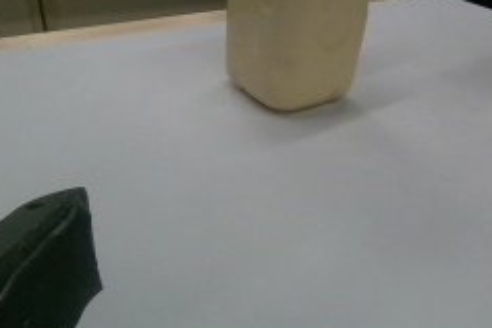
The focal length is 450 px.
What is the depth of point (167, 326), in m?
0.176
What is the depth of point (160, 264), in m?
0.201
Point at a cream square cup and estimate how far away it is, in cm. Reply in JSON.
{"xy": [297, 3], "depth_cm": 27.6}
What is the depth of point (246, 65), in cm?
32.7
